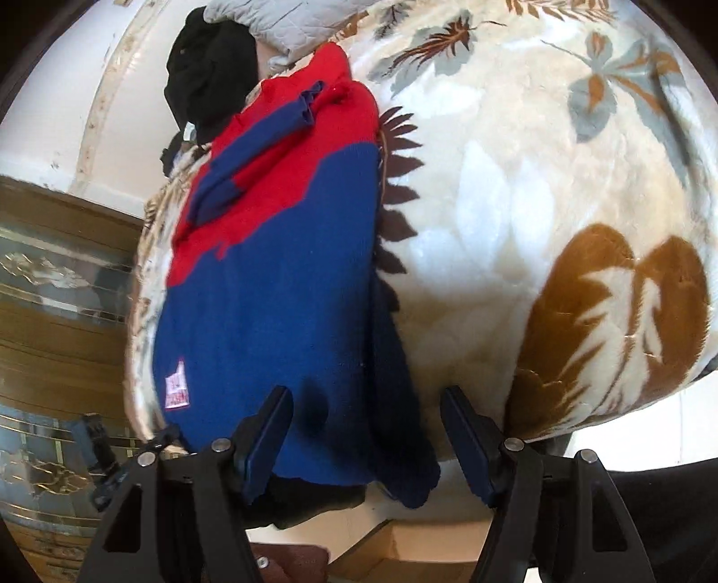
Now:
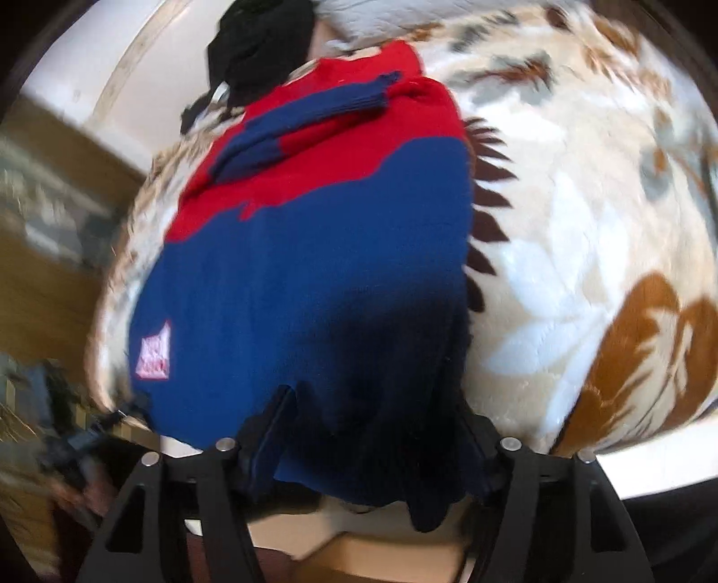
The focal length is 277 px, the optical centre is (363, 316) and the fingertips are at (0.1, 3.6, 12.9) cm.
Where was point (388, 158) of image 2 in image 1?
[312, 179]
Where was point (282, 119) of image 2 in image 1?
[234, 157]
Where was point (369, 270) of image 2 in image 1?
[302, 292]
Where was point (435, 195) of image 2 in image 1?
[347, 208]
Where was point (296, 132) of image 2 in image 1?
[246, 168]
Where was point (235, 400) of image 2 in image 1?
[234, 414]
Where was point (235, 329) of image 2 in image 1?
[224, 356]
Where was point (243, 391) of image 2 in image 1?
[237, 405]
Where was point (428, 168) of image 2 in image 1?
[342, 182]
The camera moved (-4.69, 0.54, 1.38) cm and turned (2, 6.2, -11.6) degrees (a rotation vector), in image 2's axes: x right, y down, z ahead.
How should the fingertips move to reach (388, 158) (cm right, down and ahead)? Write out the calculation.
Same point in image 1: (312, 179)
Lens distortion: noticeable, but triangulation still works here
Without the rotation = (312, 179) rotated by (-2, -6.2, 11.6) degrees = (310, 178)
Disparity in x = 310 - 388 = -78 px
Pixels from centre = 310 - 363 = -53 px
Depth = (focal length · move right - pixels from centre · move ahead) / disparity = (277 · (-4.69) - (-53) · 1.38) / (-78) = (-1299.13 - (-73.14)) / (-78) = -1225.99 / (-78) = 15.7 cm
Right of the camera ≈ 1.6 cm
Down from the camera ≈ -10.2 cm
From the fingertips = (right, down, depth) - fingertips = (1.6, -10.2, 15.7) - (0.1, 3.6, 12.9) = (1.5, -13.8, 2.8) cm
Is that point where the fingertips would close? no
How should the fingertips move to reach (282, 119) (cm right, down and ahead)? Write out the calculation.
Same point in image 1: (234, 157)
Lens distortion: too large to triangulate
Depth ≈ 21.4 cm
Right of the camera ≈ -8.1 cm
Down from the camera ≈ -19.5 cm
From the fingertips = (right, down, depth) - fingertips = (-8.1, -19.5, 21.4) - (0.1, 3.6, 12.9) = (-8.2, -23.1, 8.5) cm
Is that point where the fingertips would close? no
